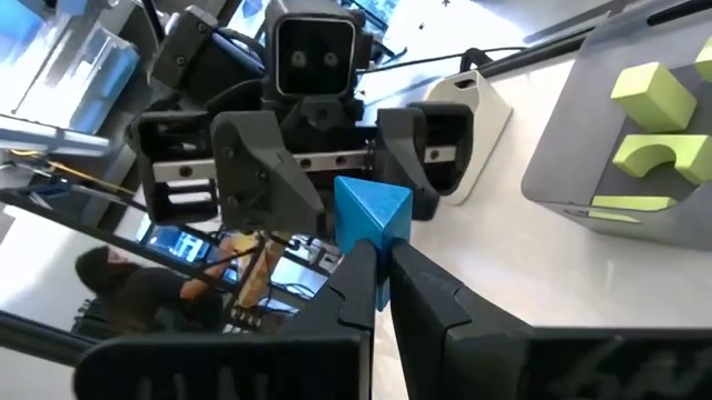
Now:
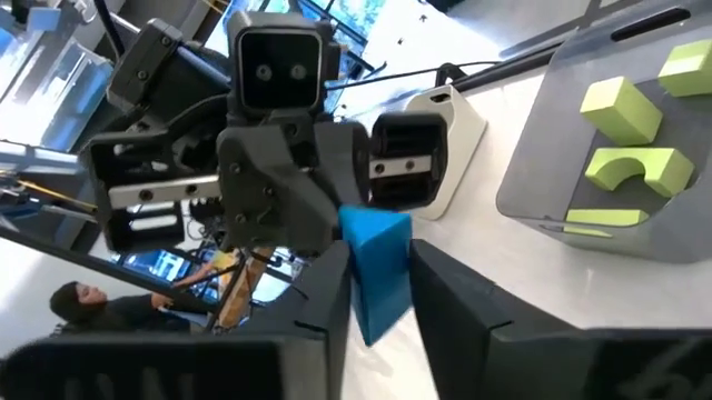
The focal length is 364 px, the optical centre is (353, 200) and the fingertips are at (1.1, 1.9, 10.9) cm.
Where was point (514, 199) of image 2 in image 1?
[539, 184]
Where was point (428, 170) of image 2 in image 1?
[452, 160]
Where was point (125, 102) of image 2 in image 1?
[163, 86]
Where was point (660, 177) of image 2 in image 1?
[691, 164]
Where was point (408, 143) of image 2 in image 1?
[434, 133]
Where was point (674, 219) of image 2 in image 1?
[702, 206]
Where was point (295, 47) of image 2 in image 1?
[329, 34]
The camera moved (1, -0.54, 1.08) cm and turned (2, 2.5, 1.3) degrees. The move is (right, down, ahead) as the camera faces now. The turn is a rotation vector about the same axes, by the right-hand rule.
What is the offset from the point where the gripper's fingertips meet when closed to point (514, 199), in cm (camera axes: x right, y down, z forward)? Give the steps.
In image 1: (539, 184)
Lens distortion: small
With the camera's turn undone = (539, 184) rotated by (-2, -2.5, -1.3) degrees = (519, 193)
Disparity in y = 193 - 199 = -6 px, too small to triangulate
Depth by eye ≈ 33.2 cm
Right of the camera = (x - centre x) × depth / focal length = (514 - 353) × 33.2 / 364 = 14.7 cm
Down from the camera = (y - centre y) × depth / focal length = (199 - 200) × 33.2 / 364 = -0.1 cm
From the fingertips = (right, down, depth) - fingertips = (14.7, -0.1, 33.2) - (1.1, 1.9, 10.9) = (13.6, -2.0, 22.3) cm
Between the fingers? no
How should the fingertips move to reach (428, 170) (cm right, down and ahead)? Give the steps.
In image 1: (452, 160)
Lens distortion: small
With the camera's turn undone = (452, 160) rotated by (-2, -2.5, -1.3) degrees = (434, 171)
Disparity in x = 434 - 428 = 6 px, too small to triangulate
Depth by eye ≈ 21.7 cm
Right of the camera = (x - centre x) × depth / focal length = (428 - 353) × 21.7 / 364 = 4.5 cm
Down from the camera = (y - centre y) × depth / focal length = (170 - 200) × 21.7 / 364 = -1.8 cm
From the fingertips = (right, down, depth) - fingertips = (4.5, -1.8, 21.7) - (1.1, 1.9, 10.9) = (3.4, -3.7, 10.8) cm
Between the fingers? no
